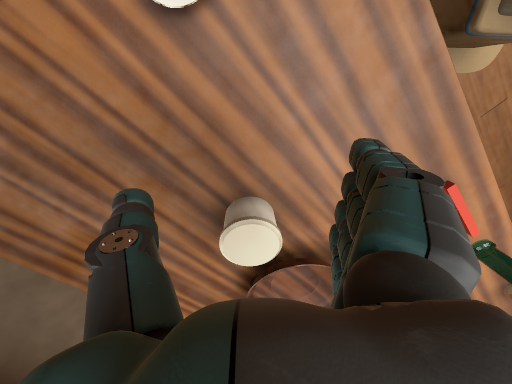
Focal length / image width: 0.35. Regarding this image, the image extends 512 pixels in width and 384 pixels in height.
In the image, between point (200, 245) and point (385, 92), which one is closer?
point (385, 92)

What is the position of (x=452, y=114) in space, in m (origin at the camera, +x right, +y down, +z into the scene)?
(0.322, -0.127, 0.321)

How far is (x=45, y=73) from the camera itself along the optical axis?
0.867ft

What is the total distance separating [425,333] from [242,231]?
0.949 ft

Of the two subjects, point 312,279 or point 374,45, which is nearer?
point 374,45

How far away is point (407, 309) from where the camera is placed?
3.6 centimetres

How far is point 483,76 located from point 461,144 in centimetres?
117.5

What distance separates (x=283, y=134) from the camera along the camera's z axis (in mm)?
322

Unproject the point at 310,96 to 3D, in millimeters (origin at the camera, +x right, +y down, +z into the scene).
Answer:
(82, -144, 296)

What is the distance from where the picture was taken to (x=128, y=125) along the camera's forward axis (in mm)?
302

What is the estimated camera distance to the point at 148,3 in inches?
9.29

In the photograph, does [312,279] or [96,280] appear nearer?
[96,280]

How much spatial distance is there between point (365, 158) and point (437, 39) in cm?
30.4

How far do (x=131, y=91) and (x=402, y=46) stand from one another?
1.264 feet

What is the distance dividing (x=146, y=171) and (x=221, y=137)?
146 mm

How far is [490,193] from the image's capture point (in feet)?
1.331

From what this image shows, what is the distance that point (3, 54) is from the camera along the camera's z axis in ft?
0.827

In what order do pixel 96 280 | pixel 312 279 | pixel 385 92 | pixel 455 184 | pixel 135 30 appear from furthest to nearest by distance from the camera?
1. pixel 312 279
2. pixel 455 184
3. pixel 385 92
4. pixel 135 30
5. pixel 96 280

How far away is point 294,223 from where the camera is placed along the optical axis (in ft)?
1.364

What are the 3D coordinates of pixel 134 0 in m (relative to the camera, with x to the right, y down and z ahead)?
(-0.145, -0.229, 0.234)

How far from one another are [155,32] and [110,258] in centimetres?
28.8

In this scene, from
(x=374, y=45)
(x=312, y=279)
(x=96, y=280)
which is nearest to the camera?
(x=96, y=280)

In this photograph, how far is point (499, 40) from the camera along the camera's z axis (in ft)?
2.077
